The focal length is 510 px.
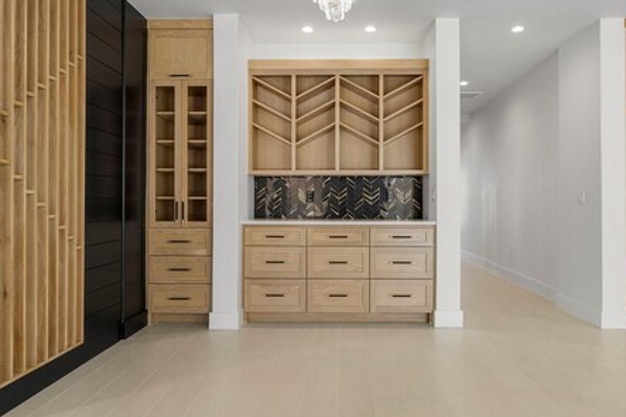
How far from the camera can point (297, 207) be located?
5311 mm

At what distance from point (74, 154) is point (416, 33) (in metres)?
3.22

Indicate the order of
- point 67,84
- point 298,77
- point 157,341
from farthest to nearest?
point 298,77, point 157,341, point 67,84

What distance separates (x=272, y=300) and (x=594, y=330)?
2804 mm

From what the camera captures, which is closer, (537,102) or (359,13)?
(359,13)

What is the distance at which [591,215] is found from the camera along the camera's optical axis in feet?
14.8

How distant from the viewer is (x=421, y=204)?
5181 millimetres

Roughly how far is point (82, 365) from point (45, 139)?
1.52 m

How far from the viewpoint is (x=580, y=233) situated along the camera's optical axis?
470 cm

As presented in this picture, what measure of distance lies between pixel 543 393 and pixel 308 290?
221 centimetres

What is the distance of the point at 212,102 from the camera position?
453 cm

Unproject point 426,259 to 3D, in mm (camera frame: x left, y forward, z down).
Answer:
(-1006, 4478, 448)

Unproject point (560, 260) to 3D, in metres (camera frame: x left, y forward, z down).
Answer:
(-2.57, 5.18, 0.54)

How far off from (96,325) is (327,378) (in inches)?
68.9

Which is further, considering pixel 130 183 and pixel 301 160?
pixel 301 160

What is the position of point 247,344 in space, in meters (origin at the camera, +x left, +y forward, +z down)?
(0.49, 3.98, 1.04)

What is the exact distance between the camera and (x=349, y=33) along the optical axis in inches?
191

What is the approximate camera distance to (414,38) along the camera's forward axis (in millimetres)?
5023

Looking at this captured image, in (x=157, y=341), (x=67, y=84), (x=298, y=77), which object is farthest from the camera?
(x=298, y=77)

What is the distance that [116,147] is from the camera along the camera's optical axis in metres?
4.06

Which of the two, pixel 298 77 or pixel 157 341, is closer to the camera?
pixel 157 341

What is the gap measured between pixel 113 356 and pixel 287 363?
4.14ft

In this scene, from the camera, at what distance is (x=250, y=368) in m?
3.39
